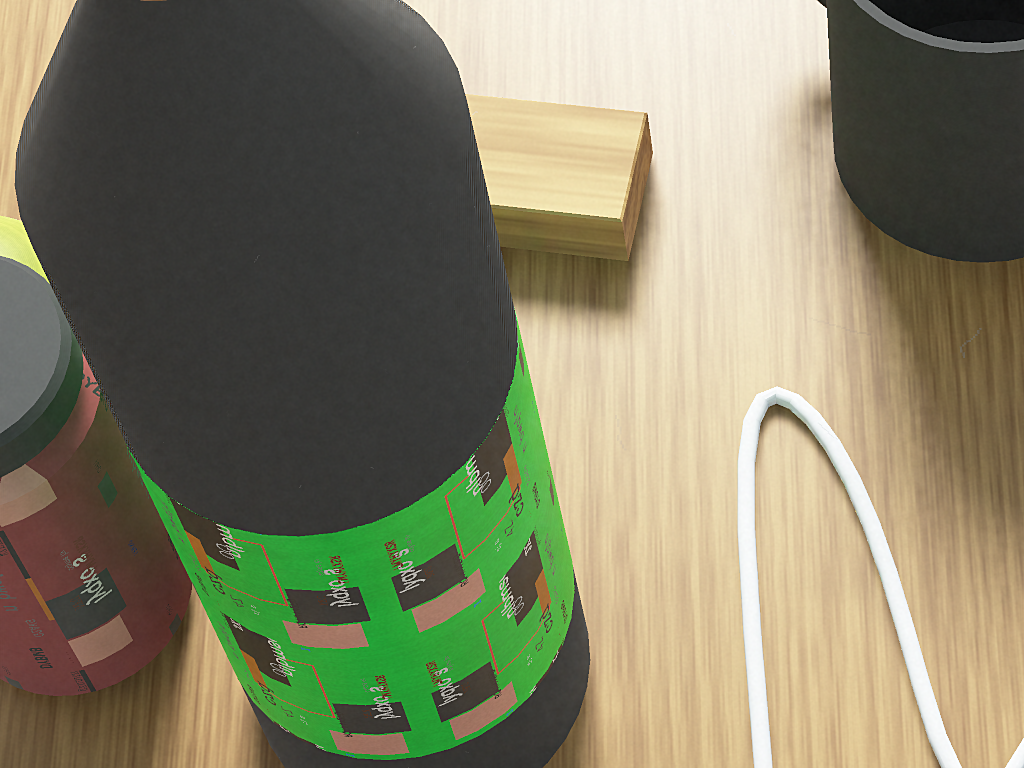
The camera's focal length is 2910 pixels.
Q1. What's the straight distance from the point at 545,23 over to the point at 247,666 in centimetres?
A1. 25.6 centimeters

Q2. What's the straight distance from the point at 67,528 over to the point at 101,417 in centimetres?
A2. 2.9 centimeters

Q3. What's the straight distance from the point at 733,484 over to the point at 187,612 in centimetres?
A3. 14.8 centimeters

